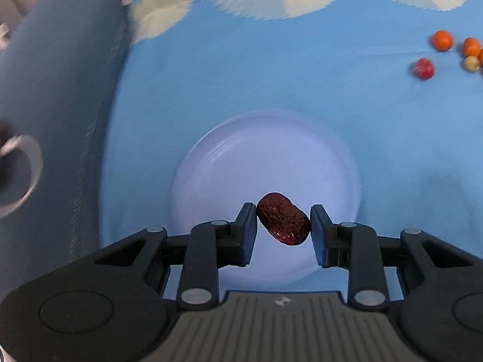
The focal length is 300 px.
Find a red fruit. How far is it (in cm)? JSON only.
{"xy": [424, 68], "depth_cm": 38.5}
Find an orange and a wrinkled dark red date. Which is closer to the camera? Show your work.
Orange: pixel (442, 40), depth ≈ 40.9 cm
Wrinkled dark red date: pixel (285, 222), depth ≈ 13.5 cm
Comparison: 13.5 < 40.9
Closer: wrinkled dark red date
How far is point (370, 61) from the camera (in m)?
0.420
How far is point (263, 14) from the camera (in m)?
0.486
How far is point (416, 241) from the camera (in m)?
0.087
